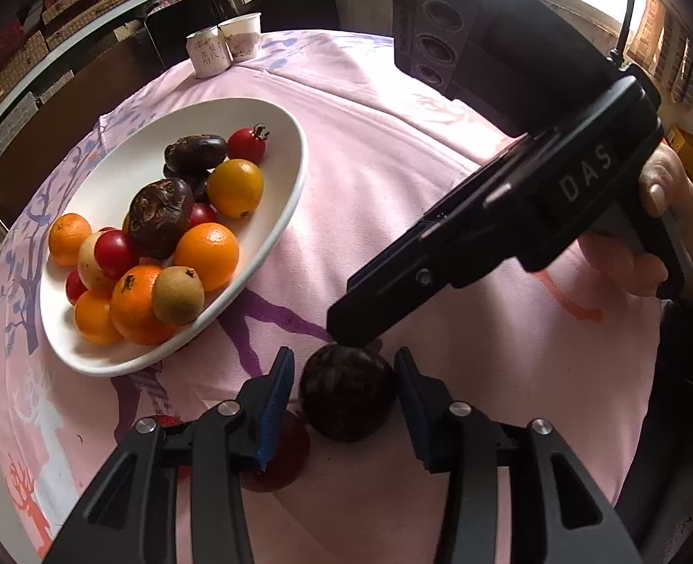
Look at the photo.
When the spot at (x=394, y=279) and the spot at (x=496, y=385) are compared by distance to the camera, the closer is the spot at (x=394, y=279).
The distance between the lens and the spot at (x=534, y=191) is 1.8 inches.
Looking through the camera, the spot at (x=319, y=199) is about 7.4 inches away.
The picture puts the spot at (x=331, y=52) at a depth of 12.4 inches.
Of the spot at (x=556, y=111) and the spot at (x=194, y=239), the camera is farther from the spot at (x=194, y=239).
